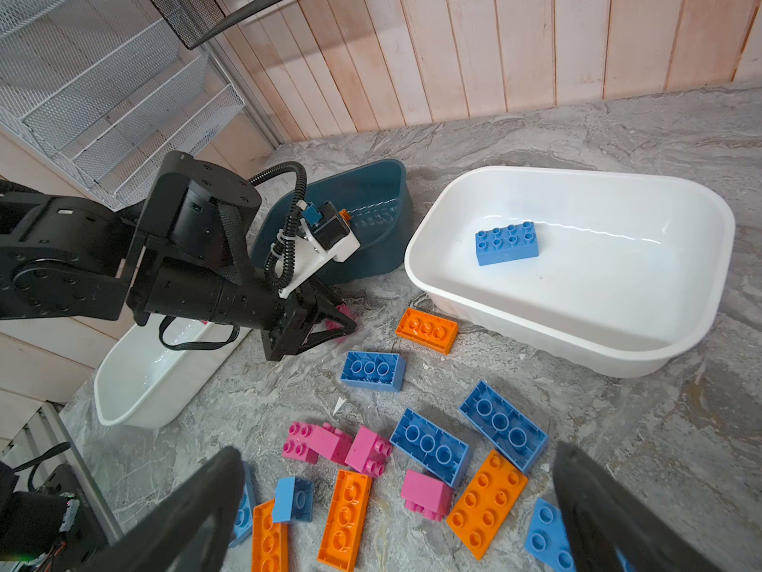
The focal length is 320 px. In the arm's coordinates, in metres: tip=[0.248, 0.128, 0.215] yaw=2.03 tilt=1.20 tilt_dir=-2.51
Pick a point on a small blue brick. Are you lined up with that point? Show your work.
Small blue brick: pixel (498, 420)
Where the gripper would land if it went straight down: (499, 523)
Error right in the image ≈ 0.014 m
Error up in the image ≈ 0.064 m
Image right, in the arm's axes = (cos(yaw), sin(yaw)) = (cos(2.03), sin(2.03)) = (-0.443, 0.896)
Image up, in the arm's axes = (-sin(yaw), cos(yaw)) = (-0.896, -0.443)
Move = error right × image right + error up × image up = 0.014 × (-0.443, 0.896) + 0.064 × (-0.896, -0.443) = (-0.064, -0.016) m
Target = tip + move = (0.248, 0.128) + (-0.064, -0.016) = (0.184, 0.112) m
Length of the move = √((-0.064)² + (-0.016)²) = 0.066 m
Lined up (within 0.02 m)? 0.066 ≥ 0.02, so no
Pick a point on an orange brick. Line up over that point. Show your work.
Orange brick: pixel (476, 519)
Where the gripper would land if it went straight down: (499, 523)
Error right in the image ≈ -0.017 m
Error up in the image ≈ 0.003 m
Image right, in the arm's axes = (cos(yaw), sin(yaw)) = (cos(2.03), sin(2.03)) = (-0.443, 0.896)
Image up, in the arm's axes = (-sin(yaw), cos(yaw)) = (-0.896, -0.443)
Move = error right × image right + error up × image up = -0.017 × (-0.443, 0.896) + 0.003 × (-0.896, -0.443) = (0.005, -0.017) m
Target = tip + move = (0.248, 0.128) + (0.005, -0.017) = (0.253, 0.111) m
Length of the move = √(0.005² + (-0.017)²) = 0.018 m
Lined up before moving (within 0.02 m)? 0.018 < 0.02, so yes
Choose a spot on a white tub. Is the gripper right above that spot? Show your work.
White tub: pixel (612, 301)
Where the gripper would land if it went straight down: (499, 523)
Error right in the image ≈ 0.133 m
Error up in the image ≈ 0.150 m
Image right, in the arm's axes = (cos(yaw), sin(yaw)) = (cos(2.03), sin(2.03)) = (-0.443, 0.896)
Image up, in the arm's axes = (-sin(yaw), cos(yaw)) = (-0.896, -0.443)
Move = error right × image right + error up × image up = 0.133 × (-0.443, 0.896) + 0.150 × (-0.896, -0.443) = (-0.193, 0.053) m
Target = tip + move = (0.248, 0.128) + (-0.193, 0.053) = (0.055, 0.181) m
Length of the move = √((-0.193)² + 0.053²) = 0.200 m
Lined up (within 0.02 m)? 0.200 ≥ 0.02, so no
